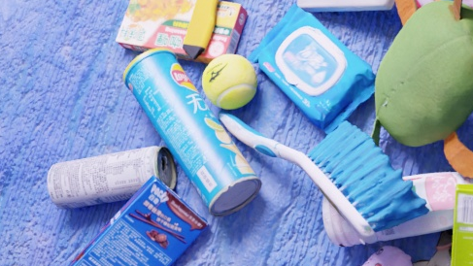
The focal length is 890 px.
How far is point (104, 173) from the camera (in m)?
1.042
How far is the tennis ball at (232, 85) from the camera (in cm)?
105.6
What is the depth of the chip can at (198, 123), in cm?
105.1
